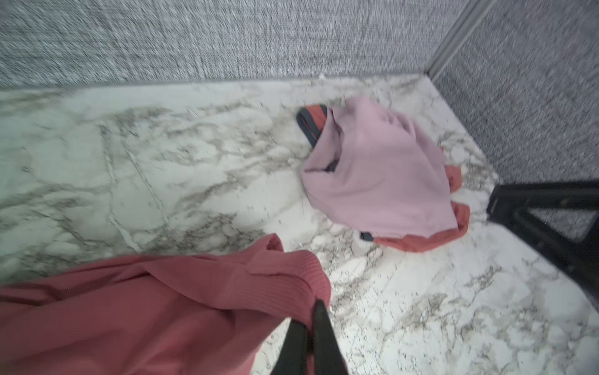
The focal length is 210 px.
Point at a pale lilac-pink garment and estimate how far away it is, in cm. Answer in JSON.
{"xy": [383, 194], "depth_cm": 32.7}
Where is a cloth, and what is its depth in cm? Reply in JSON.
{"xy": [134, 314], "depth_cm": 21.1}
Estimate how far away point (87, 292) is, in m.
0.230
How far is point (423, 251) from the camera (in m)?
0.349
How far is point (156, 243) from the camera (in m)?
0.285
